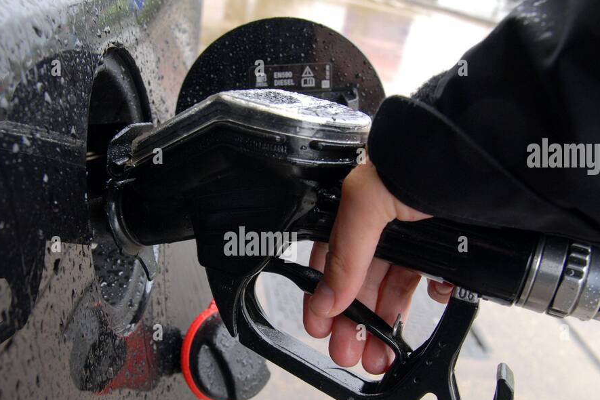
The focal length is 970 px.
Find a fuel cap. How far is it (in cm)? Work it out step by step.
Pixel: (220, 362)
Endpoints: (190, 324), (248, 398)
Size in pixels = sqrt((248 - 190)^2 + (398 - 324)^2) = 94 px
Physical size: about 6.7 cm
Depth = focal length * physical size / size in pixels = 970 * 6.7 / 94 = 69.1 cm
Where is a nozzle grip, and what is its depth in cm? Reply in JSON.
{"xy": [396, 381], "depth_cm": 57.4}
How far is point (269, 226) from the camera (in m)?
0.522
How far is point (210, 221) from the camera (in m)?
0.541
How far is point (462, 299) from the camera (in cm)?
55.0
